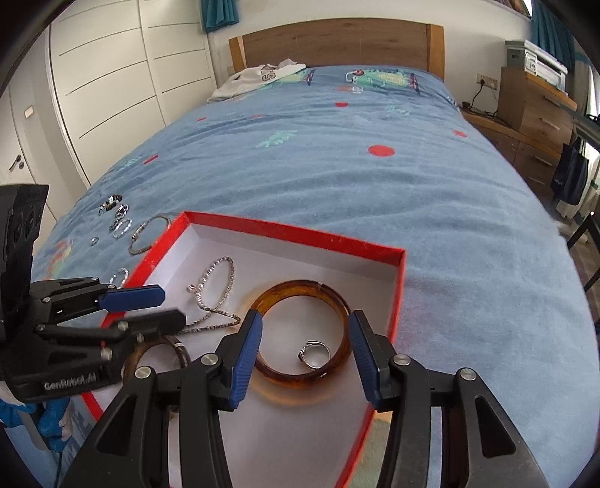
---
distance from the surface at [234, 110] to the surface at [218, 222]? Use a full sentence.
Measured in 3D, the distance from the surface at [234, 110] to the surface at [218, 222] is 755 mm.

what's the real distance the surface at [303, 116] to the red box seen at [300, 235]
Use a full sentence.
Between the surface at [303, 116] and the red box seen at [300, 235], the distance is 473 mm.

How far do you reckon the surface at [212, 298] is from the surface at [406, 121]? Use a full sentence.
The vector from the surface at [212, 298] to the surface at [406, 121] has a length of 564 mm.

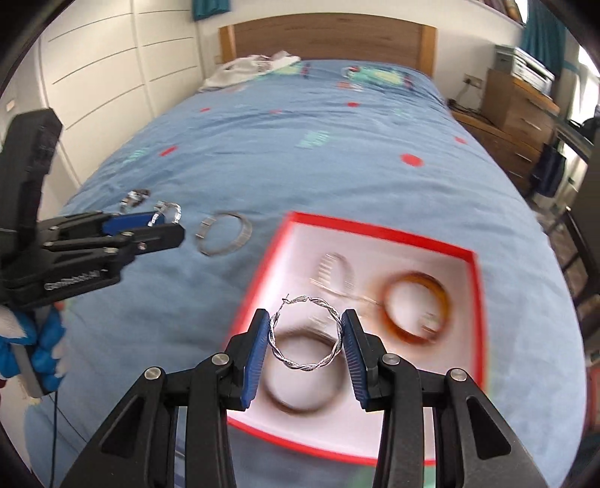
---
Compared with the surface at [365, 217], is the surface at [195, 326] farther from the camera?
no

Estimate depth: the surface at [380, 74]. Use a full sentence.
The surface at [380, 74] is at a depth of 892 mm.

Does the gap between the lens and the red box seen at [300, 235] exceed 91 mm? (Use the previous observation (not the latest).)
yes

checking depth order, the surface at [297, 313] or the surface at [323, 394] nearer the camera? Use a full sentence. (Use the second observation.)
Between the surface at [297, 313] and the surface at [323, 394], the lens is nearest to the surface at [323, 394].

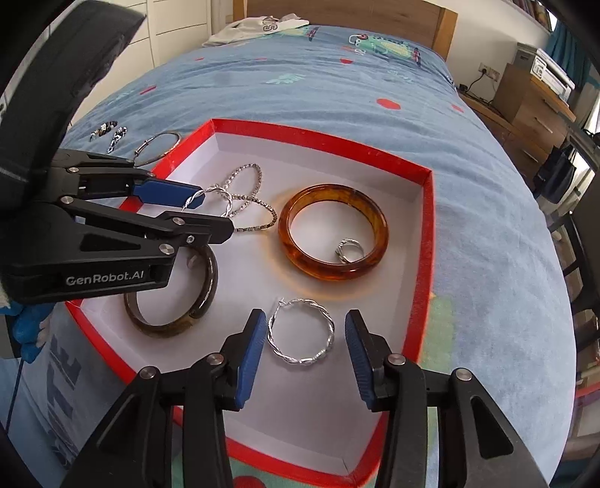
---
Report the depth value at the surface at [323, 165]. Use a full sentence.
Relative to the camera, the surface at [323, 165] sits at a depth of 184 mm.

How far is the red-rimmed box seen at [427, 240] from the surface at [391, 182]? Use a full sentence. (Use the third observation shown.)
The distance from the red-rimmed box seen at [427, 240] to the surface at [391, 182] is 66 mm.

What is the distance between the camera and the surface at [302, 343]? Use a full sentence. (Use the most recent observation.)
Along the camera's viewing axis, the surface at [302, 343] is 124 mm out.

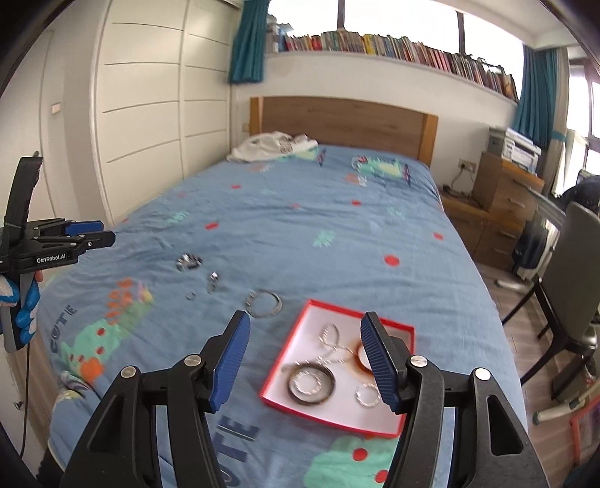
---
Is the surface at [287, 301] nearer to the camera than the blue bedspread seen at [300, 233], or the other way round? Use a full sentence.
Depth-wise, of the blue bedspread seen at [300, 233] and the surface at [287, 301], the nearer is the surface at [287, 301].

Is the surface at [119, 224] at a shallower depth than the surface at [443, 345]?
no

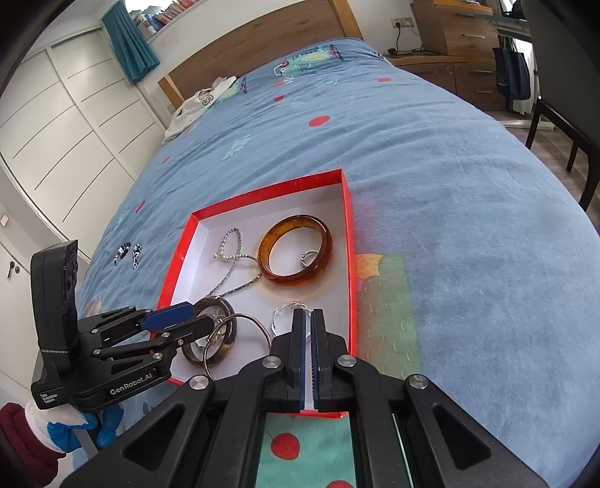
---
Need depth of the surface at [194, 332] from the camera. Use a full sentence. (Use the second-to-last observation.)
Measured from the camera, the surface at [194, 332] is 381 mm away.

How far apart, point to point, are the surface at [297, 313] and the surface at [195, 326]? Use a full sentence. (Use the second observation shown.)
The distance of the surface at [297, 313] from the surface at [195, 326] is about 100 mm.

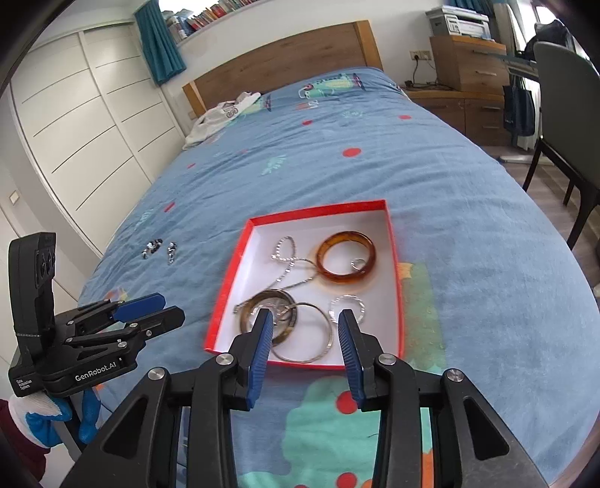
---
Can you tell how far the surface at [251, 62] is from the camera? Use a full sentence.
From where the picture was taken, the surface at [251, 62] is about 1259 mm away.

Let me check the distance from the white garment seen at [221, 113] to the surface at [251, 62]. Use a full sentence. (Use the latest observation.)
Measured point to point, the white garment seen at [221, 113] and the surface at [251, 62] are 543 mm apart.

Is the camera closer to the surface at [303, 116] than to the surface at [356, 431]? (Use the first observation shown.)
no

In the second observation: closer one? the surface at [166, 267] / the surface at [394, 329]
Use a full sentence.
Looking at the surface at [166, 267] and the surface at [394, 329], the camera sits closer to the surface at [394, 329].

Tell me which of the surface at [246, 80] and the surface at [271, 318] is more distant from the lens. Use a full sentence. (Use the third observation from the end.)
When the surface at [246, 80] and the surface at [271, 318] are compared by camera distance, the farther is the surface at [246, 80].

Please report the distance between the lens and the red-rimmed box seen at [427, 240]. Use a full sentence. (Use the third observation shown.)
Relative to the camera, the red-rimmed box seen at [427, 240] sits at a depth of 125 mm.

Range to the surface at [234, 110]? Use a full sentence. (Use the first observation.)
The scene depth at the surface at [234, 110] is 713 mm.

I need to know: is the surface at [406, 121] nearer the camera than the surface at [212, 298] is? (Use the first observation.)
no

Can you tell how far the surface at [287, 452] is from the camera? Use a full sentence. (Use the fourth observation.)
In camera coordinates, the surface at [287, 452] has a depth of 226 mm.

